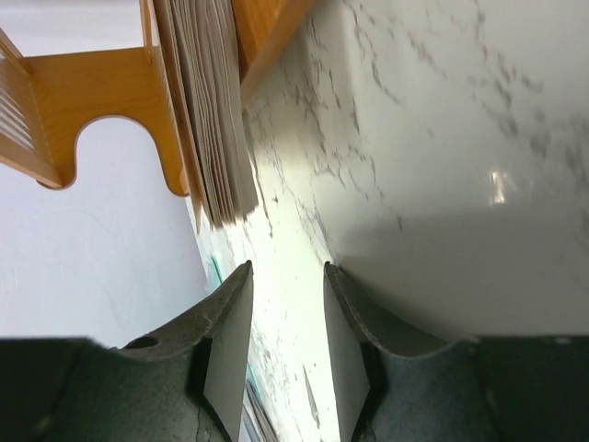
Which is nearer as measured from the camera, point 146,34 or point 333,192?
point 333,192

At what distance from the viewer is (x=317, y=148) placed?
0.443ft

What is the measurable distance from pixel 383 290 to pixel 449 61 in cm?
7.2

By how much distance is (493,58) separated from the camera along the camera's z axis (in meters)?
0.063

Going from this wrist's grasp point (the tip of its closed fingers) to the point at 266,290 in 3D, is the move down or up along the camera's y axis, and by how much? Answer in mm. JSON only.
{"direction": "down", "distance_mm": 32}

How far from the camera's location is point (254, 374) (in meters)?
0.469

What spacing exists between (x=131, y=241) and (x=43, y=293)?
0.194m

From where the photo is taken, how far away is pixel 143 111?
1.429 feet

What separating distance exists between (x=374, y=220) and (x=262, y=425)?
49.4cm

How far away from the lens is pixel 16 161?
28.0 centimetres

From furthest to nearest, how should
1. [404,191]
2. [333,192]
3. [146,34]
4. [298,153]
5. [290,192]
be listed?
[146,34] → [290,192] → [298,153] → [333,192] → [404,191]

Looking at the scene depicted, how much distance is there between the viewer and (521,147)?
63mm

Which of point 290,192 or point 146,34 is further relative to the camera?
point 146,34

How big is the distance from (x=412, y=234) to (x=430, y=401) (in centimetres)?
5.7

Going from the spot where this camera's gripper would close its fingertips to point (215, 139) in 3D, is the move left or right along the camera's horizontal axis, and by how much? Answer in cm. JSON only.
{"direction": "left", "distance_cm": 2.2}

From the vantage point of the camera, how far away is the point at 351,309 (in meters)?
0.095

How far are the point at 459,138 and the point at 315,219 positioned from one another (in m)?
0.085

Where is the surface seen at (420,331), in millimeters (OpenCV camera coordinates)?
(28, 24, 79)

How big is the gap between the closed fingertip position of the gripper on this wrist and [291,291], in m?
0.071

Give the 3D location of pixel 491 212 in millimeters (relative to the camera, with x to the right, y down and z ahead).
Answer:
(40, -2, 72)

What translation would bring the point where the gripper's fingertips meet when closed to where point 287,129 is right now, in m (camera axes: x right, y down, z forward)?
(0.000, -0.061, 0.007)

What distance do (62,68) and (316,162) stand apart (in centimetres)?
41.0

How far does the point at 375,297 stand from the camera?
0.409ft

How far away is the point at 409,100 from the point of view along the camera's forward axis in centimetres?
8.5

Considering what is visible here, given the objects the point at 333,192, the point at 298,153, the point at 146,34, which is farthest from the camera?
the point at 146,34

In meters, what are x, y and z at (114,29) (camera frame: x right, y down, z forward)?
(-0.234, -0.252, 0.468)
